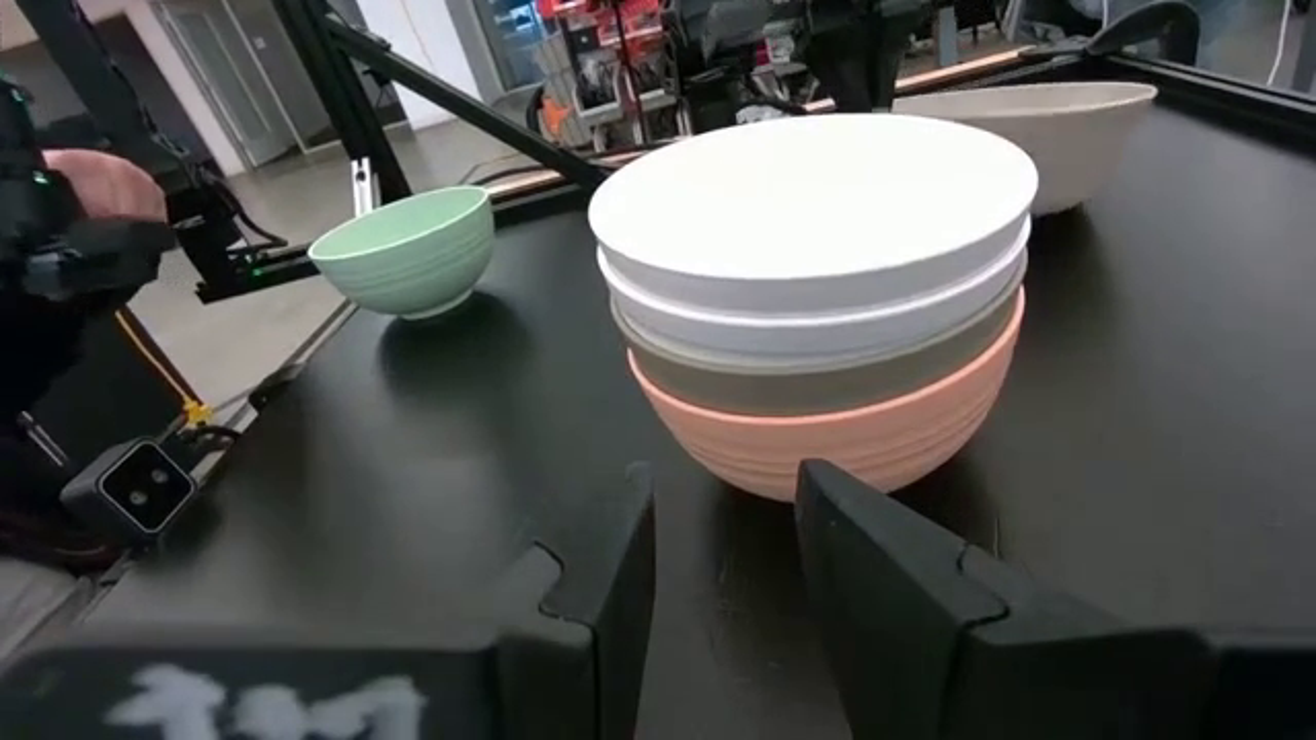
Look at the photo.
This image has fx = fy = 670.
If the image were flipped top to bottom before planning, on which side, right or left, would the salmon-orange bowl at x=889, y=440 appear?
right

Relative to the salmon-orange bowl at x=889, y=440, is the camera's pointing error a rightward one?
no

